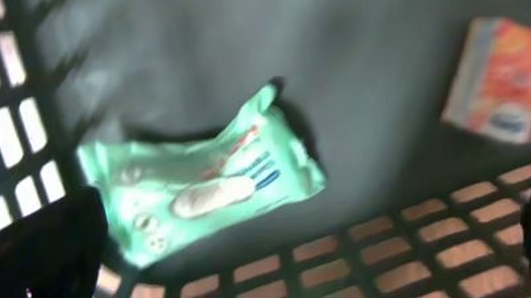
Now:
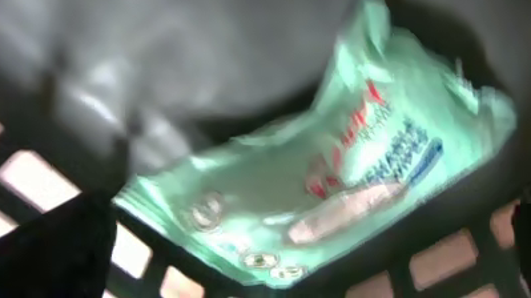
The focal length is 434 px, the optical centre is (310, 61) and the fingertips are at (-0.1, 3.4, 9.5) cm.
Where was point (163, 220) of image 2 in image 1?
[99, 174]
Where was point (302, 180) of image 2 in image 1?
[196, 171]
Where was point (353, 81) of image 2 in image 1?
[244, 125]
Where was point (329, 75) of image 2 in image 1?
[231, 122]
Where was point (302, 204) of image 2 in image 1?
[194, 180]
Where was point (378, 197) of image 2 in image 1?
[237, 192]
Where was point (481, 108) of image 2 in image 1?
[305, 166]
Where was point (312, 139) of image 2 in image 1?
[209, 155]
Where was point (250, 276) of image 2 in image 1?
[130, 241]
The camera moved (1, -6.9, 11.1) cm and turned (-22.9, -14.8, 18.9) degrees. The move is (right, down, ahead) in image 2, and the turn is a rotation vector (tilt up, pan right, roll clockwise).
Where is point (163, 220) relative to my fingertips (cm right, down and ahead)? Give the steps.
Match in image 1: (99, 174)
Lens distortion: small
Without the rotation = (99, 174) rotated by (22.9, 14.8, -18.9) degrees = (244, 36)
Parallax in y = 36 - 220 = -184 px
Pixels from centre = 36 - 61 = -25 px
Depth = (focal length × move down - pixels from centre × move ahead) / parallax = (434 × (-6.9) - (-25) × 11.1) / (-184) = (-2994.6 - (-277.5)) / (-184) = -2717.1 / (-184) = 14.8 cm
Right of the camera = (x - centre x) × depth / focal length = (163 - 310) × 14.8 / 434 = -5.0 cm
Down from the camera = (y - centre y) × depth / focal length = (220 - 61) × 14.8 / 434 = 5.4 cm
Offset = (right, down, depth) - fingertips = (-5.0, 5.4, 14.8) - (-0.1, 3.4, 9.5) = (-4.9, 2.0, 5.3) cm
Between the fingers? no
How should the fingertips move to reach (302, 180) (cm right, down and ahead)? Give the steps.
Match in image 1: (196, 171)
Lens distortion: small
Without the rotation = (196, 171) rotated by (22.9, 14.8, -18.9) degrees = (323, 8)
Parallax in y = 8 - 180 = -172 px
Pixels from centre = 8 - 61 = -53 px
Depth = (focal length × move down - pixels from centre × move ahead) / parallax = (434 × (-6.9) - (-53) × 11.1) / (-172) = (-2994.6 - (-588.3)) / (-172) = -2406.3 / (-172) = 14.0 cm
Right of the camera = (x - centre x) × depth / focal length = (302 - 310) × 14.0 / 434 = -0.3 cm
Down from the camera = (y - centre y) × depth / focal length = (180 - 61) × 14.0 / 434 = 3.8 cm
Offset = (right, down, depth) - fingertips = (-0.3, 3.8, 14.0) - (-0.1, 3.4, 9.5) = (-0.2, 0.4, 4.5) cm
Between the fingers? no
